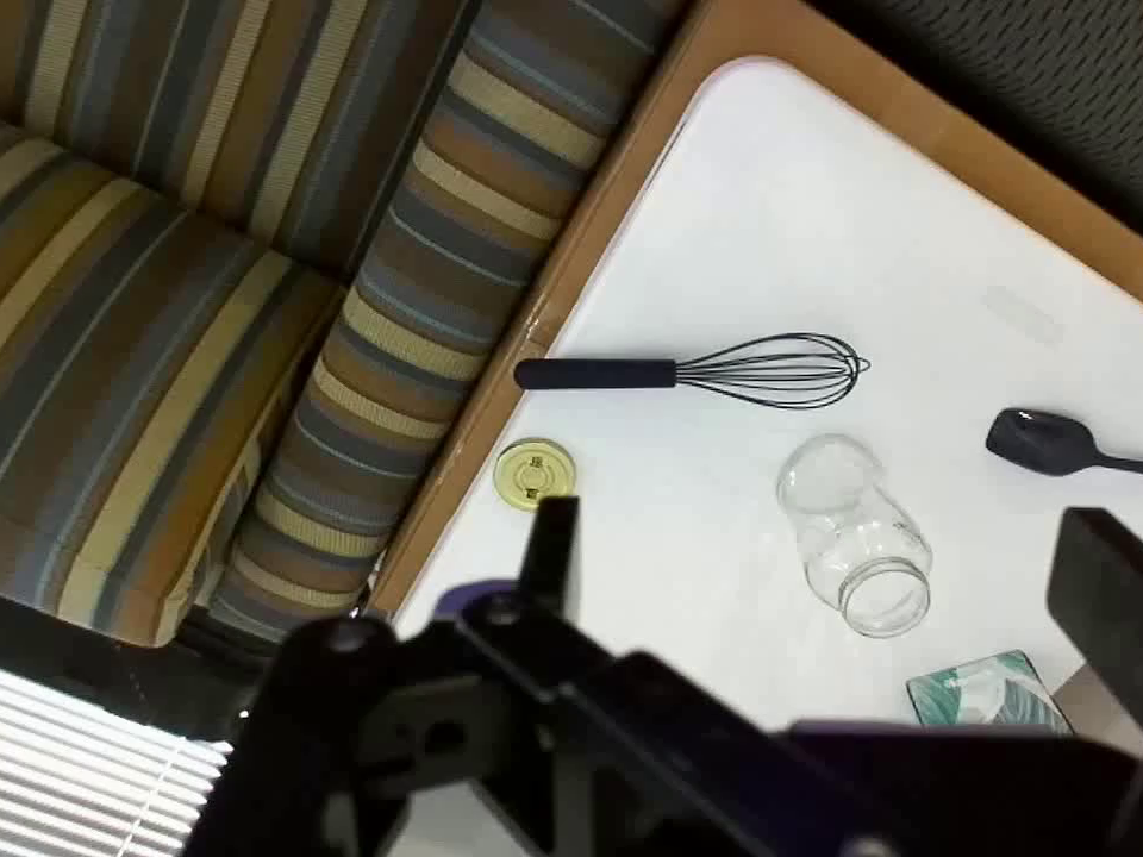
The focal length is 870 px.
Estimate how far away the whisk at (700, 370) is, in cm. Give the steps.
Real size ≈ 27.4 cm
Opposite edges: (514, 370), (864, 370)
Size in pixels = 864 - 514 = 350 px
Depth = focal length × real size / size in pixels = 870 × 27.4 / 350 = 68.1 cm
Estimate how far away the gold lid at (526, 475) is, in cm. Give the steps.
Real size ≈ 6.7 cm
Opposite edges: (497, 488), (569, 457)
Size in pixels = √((569 - 497)² + (488 - 457)²) = 78 px
Depth = focal length × real size / size in pixels = 870 × 6.7 / 78 = 74.7 cm
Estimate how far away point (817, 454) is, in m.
0.722
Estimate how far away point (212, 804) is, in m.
0.082
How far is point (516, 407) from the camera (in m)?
0.709
